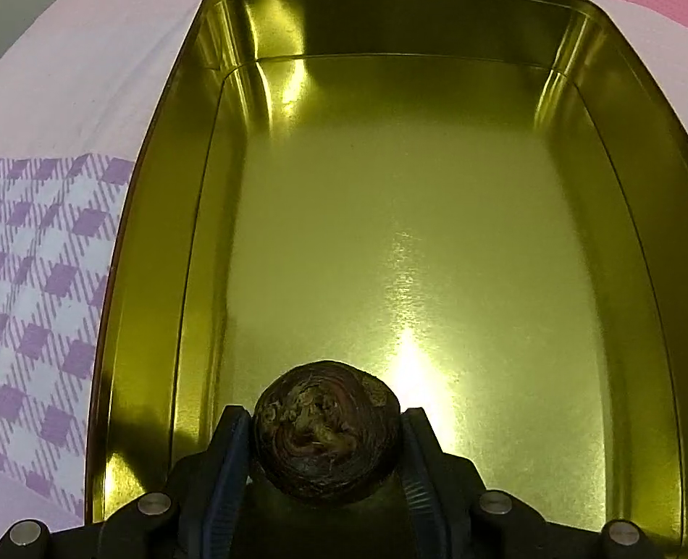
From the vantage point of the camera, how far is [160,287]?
0.123 m

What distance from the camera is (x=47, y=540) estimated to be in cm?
5.8

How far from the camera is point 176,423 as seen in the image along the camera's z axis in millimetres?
125

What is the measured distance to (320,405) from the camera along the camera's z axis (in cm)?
10.6

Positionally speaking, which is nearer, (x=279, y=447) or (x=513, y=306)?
(x=279, y=447)

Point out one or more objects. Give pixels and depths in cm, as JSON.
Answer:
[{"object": "gold tin", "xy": [153, 248], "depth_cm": 11.9}]

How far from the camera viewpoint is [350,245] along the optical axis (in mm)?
154

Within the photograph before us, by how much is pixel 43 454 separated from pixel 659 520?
8.56 inches

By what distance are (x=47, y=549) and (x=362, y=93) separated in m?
0.193

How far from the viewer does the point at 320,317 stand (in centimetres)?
14.3

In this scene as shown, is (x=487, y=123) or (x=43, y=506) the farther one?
(x=487, y=123)

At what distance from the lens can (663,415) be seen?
0.124 metres

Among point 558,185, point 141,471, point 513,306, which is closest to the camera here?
point 141,471

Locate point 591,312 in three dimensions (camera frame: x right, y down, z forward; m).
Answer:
(0.088, 0.011, 0.142)

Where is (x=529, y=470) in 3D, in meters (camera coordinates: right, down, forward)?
(0.058, 0.058, 0.121)

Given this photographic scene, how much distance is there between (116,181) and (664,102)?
0.218 metres

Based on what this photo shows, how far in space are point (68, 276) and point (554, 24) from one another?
236mm

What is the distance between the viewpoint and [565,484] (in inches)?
4.63
